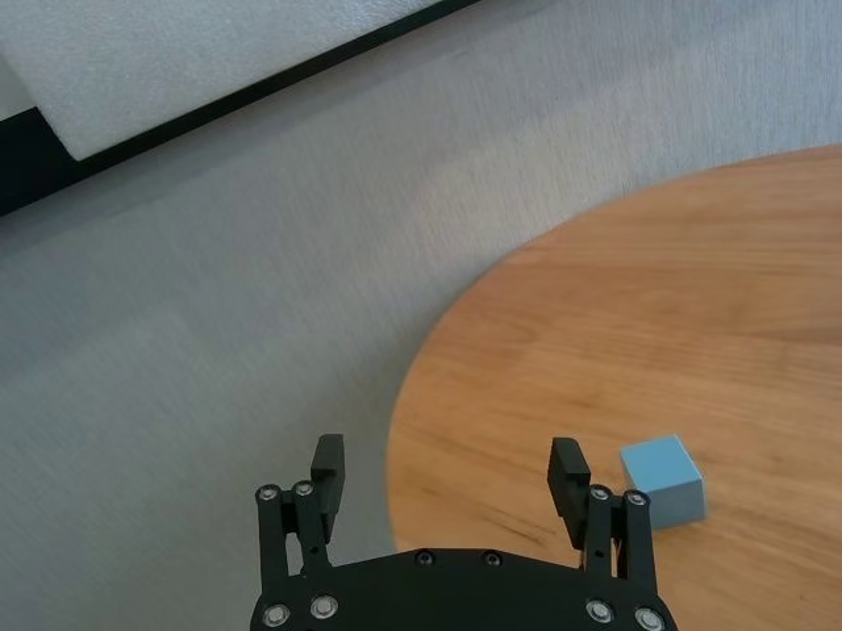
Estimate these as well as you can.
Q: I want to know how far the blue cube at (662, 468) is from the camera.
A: approximately 9.8 in
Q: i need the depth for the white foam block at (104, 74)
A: approximately 14.4 in
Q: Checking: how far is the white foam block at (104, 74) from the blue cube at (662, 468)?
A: approximately 17.2 in
